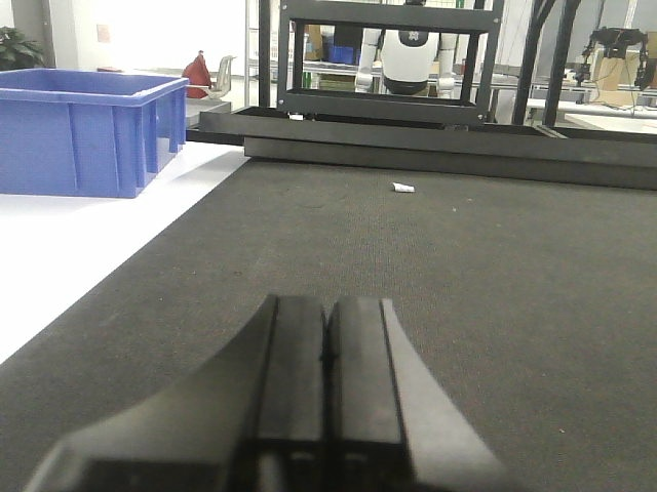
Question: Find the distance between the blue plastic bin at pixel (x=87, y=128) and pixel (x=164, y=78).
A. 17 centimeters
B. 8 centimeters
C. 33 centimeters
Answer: C.

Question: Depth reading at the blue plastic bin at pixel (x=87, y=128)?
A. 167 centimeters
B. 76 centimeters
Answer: B.

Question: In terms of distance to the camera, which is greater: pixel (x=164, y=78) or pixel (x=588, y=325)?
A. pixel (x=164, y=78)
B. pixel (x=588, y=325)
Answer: A.

